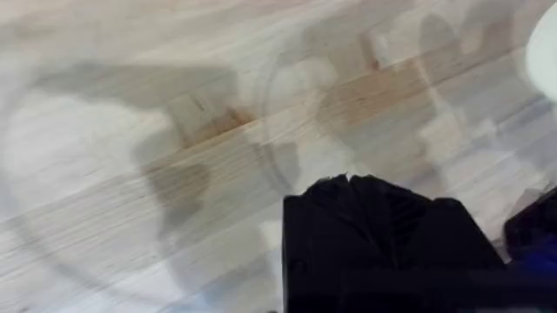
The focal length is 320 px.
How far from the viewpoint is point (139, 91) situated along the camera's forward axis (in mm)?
281

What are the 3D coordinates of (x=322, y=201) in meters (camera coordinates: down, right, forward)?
(0.022, 0.025, 0.167)

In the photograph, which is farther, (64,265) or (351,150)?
(351,150)

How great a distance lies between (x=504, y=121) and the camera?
0.457 metres

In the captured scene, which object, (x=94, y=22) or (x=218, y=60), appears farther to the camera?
(x=218, y=60)

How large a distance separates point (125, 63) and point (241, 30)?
110 millimetres

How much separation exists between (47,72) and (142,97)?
7.2 cm

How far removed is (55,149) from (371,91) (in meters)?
0.320

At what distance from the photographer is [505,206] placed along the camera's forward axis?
1.579ft

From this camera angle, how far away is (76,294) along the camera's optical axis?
28.6cm

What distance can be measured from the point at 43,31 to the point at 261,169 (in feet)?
0.716

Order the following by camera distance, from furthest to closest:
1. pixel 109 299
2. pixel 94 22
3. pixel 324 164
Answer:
pixel 324 164 → pixel 109 299 → pixel 94 22

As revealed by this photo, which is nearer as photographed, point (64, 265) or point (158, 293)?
point (64, 265)

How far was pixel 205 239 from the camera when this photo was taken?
1.057 feet

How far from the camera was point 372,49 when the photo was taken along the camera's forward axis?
1.187 feet

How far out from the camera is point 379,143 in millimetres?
382

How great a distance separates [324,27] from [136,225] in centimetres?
27.5

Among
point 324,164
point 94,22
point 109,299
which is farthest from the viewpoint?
point 324,164

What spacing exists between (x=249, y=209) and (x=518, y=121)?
42.3cm

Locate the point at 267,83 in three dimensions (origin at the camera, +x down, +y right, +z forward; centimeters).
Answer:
(-7.7, -0.8, 32.2)

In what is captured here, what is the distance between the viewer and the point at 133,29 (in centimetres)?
27.1

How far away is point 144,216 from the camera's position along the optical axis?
298mm

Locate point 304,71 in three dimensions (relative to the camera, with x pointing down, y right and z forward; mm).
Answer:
(-93, 30, 334)
